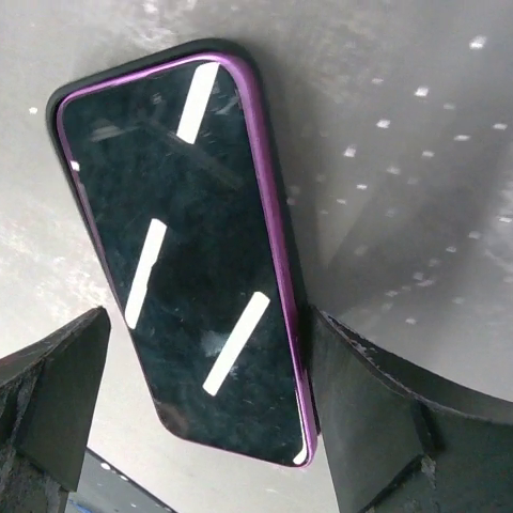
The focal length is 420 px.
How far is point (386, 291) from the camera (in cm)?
13.7
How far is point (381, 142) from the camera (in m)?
0.118
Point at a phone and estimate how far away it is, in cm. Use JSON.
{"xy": [164, 143], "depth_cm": 12.9}
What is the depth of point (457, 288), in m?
0.127
